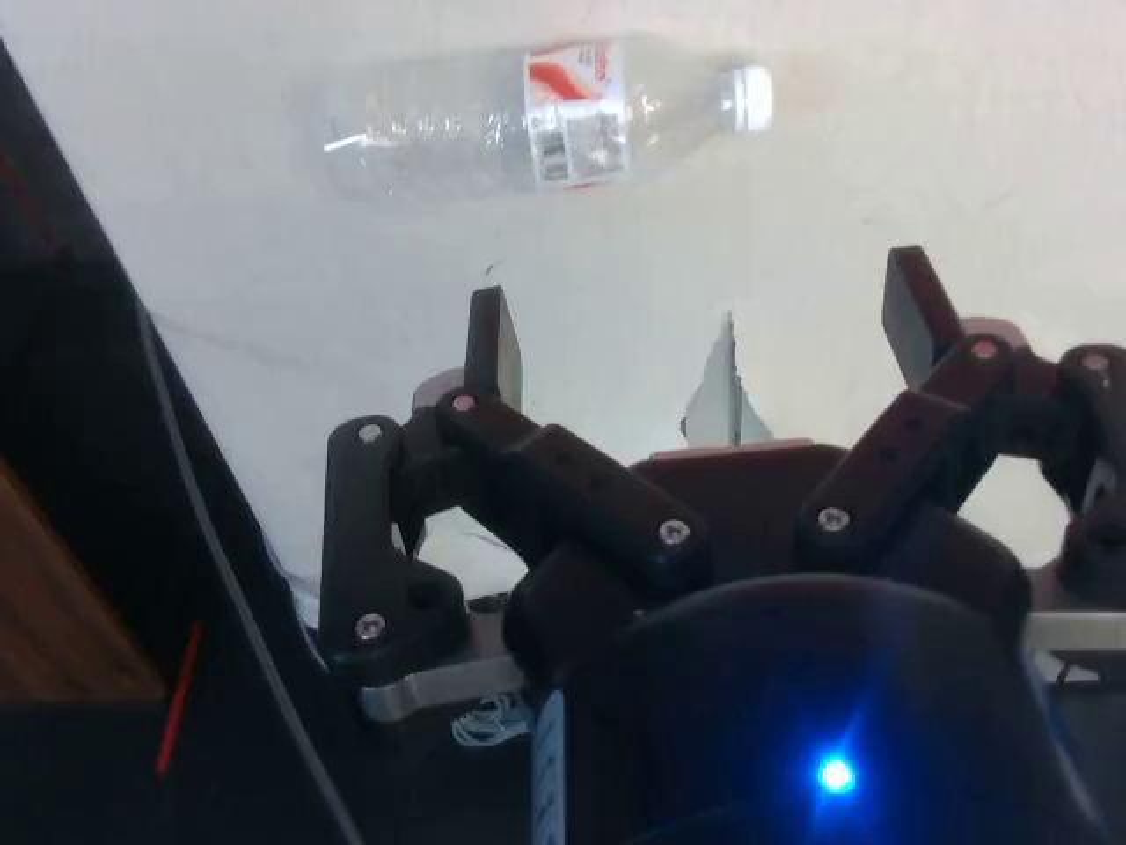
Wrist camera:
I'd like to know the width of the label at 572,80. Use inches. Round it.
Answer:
about 2 in
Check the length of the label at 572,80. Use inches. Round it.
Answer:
about 3 in
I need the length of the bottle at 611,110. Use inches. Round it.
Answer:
about 10 in
